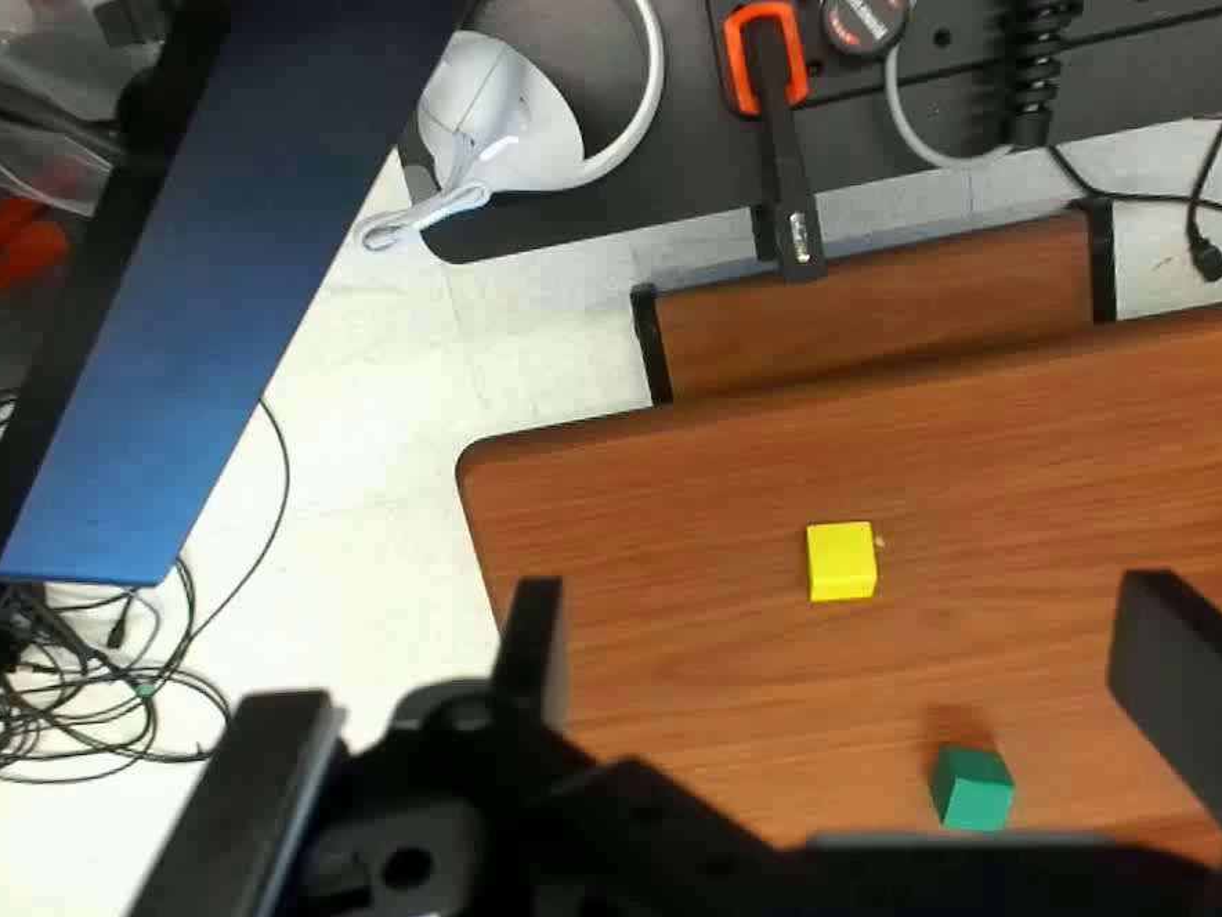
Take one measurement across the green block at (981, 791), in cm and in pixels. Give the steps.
Actual span ≈ 4.2 cm
Edge pixels: (930, 783), (1014, 797)
Apparent span = √((1014 - 930)² + (797 - 783)²) = 85 px
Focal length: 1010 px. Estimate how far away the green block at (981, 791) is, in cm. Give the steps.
Depth = focal length × actual span / apparent span = 1010 × 4.2 / 85 = 49.9 cm
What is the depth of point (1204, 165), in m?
1.159
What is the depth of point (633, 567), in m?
0.507
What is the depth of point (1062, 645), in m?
0.511
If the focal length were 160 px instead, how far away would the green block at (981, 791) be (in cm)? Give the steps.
Depth = focal length × actual span / apparent span = 160 × 4.2 / 85 = 7.9 cm
